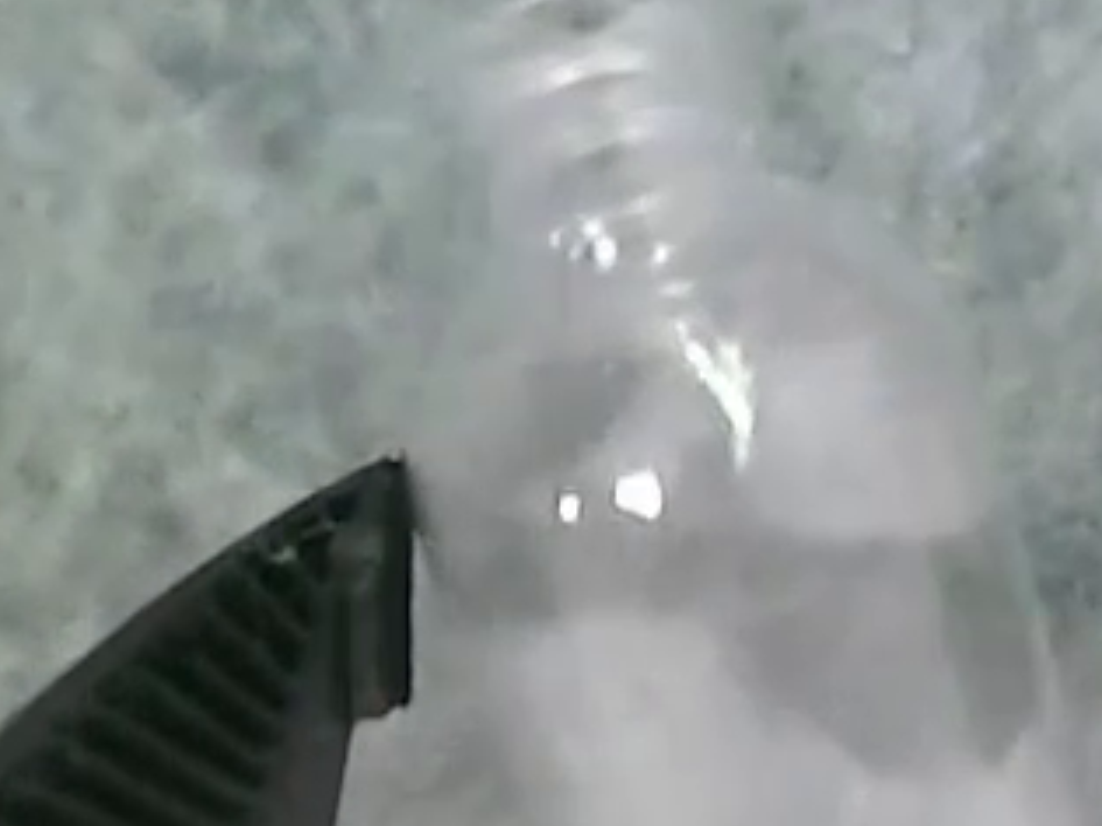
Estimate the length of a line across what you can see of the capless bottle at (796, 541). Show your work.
Physical size ≈ 5.1 cm
Opposite edges: (454, 635), (994, 487)
Apparent size = √((994 − 454)² + (635 − 487)²) = 560 px
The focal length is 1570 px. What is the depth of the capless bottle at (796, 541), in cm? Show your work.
Depth = focal length × physical size / apparent size = 1570 × 5.1 / 560 = 14.3 cm
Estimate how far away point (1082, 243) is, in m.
0.137
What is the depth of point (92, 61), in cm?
12.1
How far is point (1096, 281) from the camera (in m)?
0.138
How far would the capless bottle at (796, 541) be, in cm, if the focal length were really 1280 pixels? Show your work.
Depth = focal length × physical size / apparent size = 1280 × 5.1 / 560 = 11.7 cm
